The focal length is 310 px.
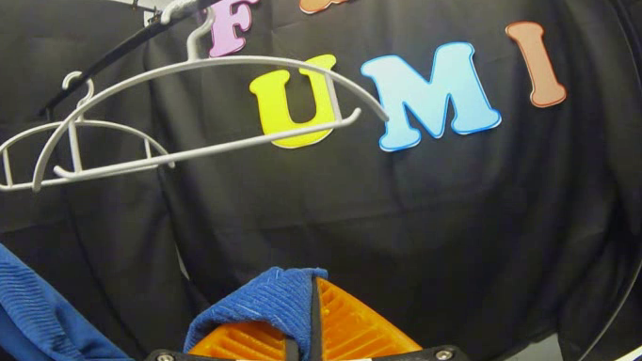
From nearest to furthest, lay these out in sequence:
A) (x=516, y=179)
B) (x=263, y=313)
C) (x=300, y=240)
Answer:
(x=263, y=313), (x=516, y=179), (x=300, y=240)

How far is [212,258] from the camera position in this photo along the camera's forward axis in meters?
0.980

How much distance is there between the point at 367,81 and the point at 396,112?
0.470 ft

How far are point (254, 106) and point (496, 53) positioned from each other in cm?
79.3

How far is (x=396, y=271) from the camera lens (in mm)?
791

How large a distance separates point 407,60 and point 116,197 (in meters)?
1.061

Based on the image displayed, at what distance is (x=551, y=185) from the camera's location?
67.2cm

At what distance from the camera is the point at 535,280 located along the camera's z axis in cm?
72.1

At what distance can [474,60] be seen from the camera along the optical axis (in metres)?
0.712

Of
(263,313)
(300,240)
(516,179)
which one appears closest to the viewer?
(263,313)

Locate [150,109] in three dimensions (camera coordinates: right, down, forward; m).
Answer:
(-0.699, -0.311, 1.056)

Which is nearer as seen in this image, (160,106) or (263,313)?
(263,313)

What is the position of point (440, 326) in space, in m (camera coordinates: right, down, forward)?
(0.373, 0.532, 0.788)

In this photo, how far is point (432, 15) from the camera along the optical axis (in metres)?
0.748

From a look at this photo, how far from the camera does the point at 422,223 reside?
0.767 m

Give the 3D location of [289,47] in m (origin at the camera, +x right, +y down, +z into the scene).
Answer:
(-0.103, -0.505, 0.916)

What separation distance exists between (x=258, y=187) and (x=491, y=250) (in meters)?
0.727

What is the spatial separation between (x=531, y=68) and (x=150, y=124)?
135.6 cm

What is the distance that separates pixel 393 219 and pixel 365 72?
480 millimetres

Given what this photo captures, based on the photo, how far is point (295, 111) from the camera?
0.908 meters

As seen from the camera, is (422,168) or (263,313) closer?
(263,313)

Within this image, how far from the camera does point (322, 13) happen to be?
874mm
